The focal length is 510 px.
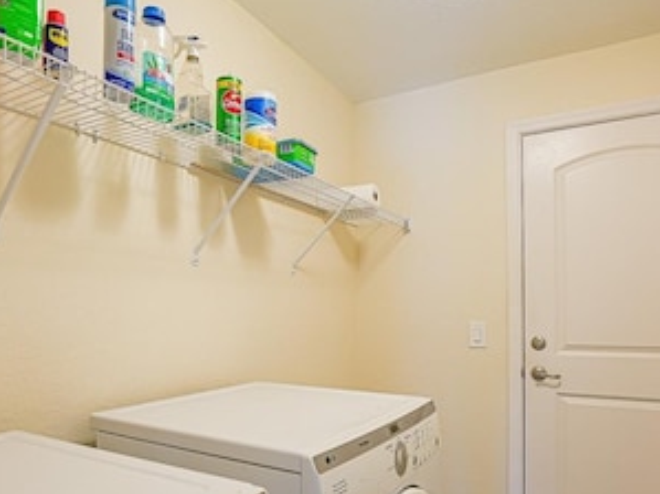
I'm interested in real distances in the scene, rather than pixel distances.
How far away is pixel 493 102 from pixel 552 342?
1.16 meters

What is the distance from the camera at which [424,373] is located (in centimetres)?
252

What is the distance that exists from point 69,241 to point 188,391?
59 cm

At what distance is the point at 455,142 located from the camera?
2.63m

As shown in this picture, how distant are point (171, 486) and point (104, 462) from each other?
190 mm

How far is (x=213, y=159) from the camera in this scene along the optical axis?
1.64 m

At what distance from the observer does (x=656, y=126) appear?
2259 mm

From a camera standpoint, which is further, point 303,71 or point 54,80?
point 303,71

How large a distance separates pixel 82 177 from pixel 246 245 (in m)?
0.69

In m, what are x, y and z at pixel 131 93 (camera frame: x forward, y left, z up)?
(1.11, 0.43, 0.31)

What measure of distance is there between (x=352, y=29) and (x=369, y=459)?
177cm

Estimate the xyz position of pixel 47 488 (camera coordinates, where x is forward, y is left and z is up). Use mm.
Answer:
(713, 435, -372)

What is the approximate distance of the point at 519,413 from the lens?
2300 mm

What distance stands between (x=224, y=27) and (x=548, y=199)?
1541 millimetres

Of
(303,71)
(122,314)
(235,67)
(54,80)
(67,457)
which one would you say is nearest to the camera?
(67,457)

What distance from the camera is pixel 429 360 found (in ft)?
8.27

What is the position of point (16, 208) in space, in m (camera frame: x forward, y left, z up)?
(1.17, 0.73, 0.08)

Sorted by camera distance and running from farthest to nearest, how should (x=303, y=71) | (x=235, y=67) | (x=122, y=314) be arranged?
1. (x=303, y=71)
2. (x=235, y=67)
3. (x=122, y=314)

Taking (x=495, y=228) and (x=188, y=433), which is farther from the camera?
(x=495, y=228)

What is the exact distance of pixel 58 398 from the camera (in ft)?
3.88

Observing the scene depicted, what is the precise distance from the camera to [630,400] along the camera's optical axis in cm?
214

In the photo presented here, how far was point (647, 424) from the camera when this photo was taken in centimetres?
210

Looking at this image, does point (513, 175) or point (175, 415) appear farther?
point (513, 175)
